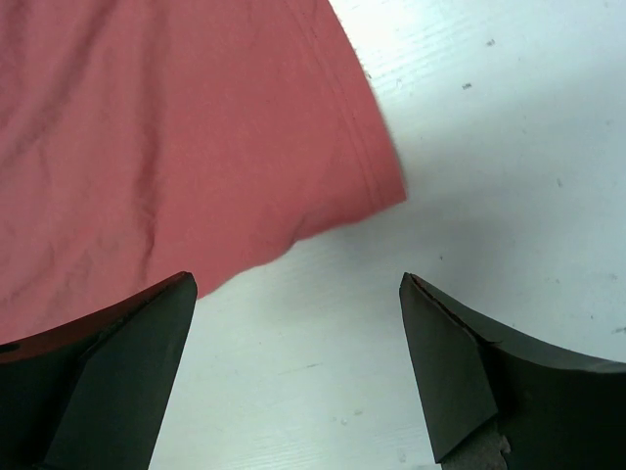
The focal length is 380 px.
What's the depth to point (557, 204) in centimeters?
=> 21.1cm
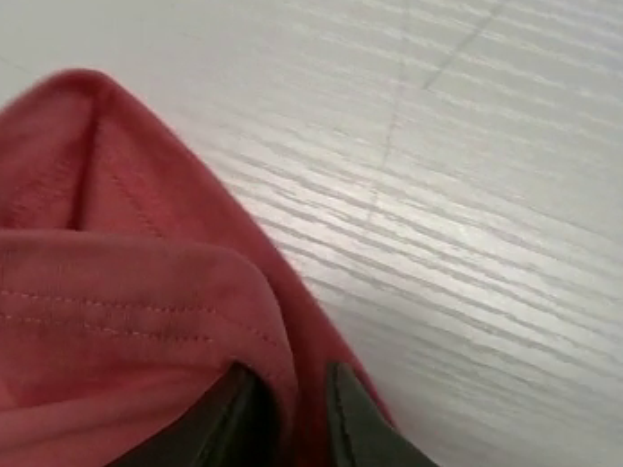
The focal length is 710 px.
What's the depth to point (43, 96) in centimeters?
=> 16.3cm
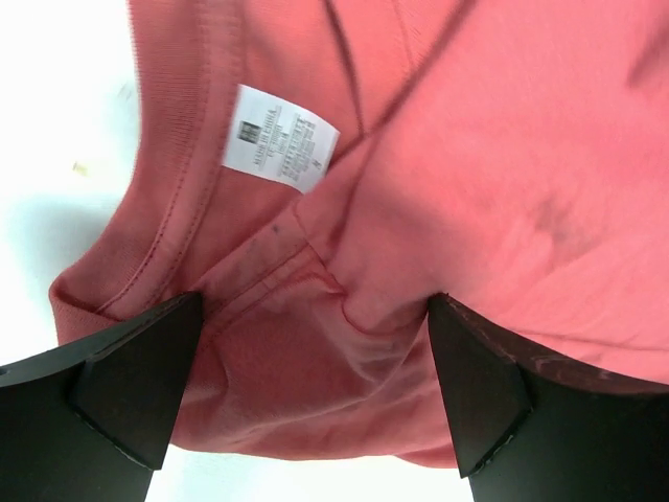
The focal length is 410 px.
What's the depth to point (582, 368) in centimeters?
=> 8.0cm
